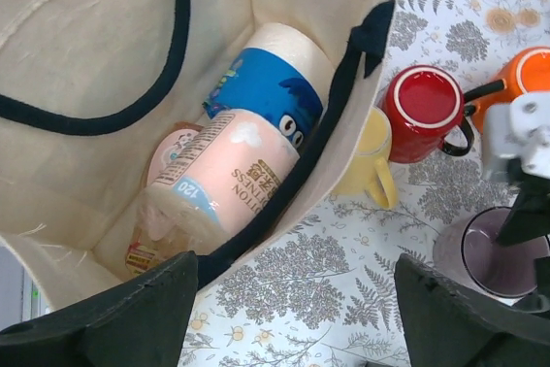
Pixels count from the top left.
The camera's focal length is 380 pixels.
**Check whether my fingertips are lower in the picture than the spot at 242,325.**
No.

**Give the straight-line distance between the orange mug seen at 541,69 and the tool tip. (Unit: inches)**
Roughly 16.0 in.

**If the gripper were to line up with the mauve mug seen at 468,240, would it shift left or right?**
Easy: right.

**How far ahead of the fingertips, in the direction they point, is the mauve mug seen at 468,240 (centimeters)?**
14.7 cm.

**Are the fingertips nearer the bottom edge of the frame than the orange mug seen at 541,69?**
Yes.

